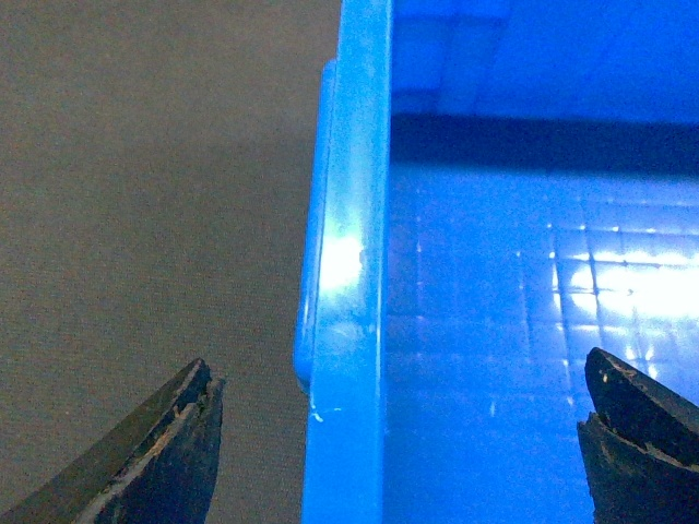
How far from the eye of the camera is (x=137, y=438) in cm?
7.4

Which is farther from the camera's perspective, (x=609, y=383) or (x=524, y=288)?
(x=524, y=288)

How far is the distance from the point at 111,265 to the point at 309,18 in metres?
0.253

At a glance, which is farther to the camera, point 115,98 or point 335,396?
point 115,98

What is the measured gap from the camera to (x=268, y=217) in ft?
0.934

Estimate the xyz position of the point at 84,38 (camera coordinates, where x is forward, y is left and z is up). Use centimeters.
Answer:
(34.9, 21.9, 18.6)

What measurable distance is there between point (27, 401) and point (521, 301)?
283mm

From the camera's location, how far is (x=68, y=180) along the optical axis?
0.296 meters

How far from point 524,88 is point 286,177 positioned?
166mm

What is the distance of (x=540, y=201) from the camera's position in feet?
0.955

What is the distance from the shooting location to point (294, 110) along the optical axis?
32.2 cm

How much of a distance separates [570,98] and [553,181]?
0.056 m

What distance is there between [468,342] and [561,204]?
11.7 centimetres

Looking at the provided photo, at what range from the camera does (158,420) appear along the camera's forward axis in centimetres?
7.8

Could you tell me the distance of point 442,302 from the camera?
26.4cm

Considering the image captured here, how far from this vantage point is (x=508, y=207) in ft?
0.948

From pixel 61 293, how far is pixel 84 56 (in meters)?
0.201

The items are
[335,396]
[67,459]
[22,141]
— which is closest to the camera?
[335,396]

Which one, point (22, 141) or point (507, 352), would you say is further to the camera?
point (22, 141)

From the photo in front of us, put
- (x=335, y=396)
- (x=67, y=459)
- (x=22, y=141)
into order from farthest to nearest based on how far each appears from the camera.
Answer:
(x=22, y=141), (x=67, y=459), (x=335, y=396)

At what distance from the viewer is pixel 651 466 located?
7.7cm

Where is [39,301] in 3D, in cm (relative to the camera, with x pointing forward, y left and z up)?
(26.0, 18.9, -1.8)

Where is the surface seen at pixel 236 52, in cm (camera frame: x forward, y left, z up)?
(34.8, 9.8, 17.4)
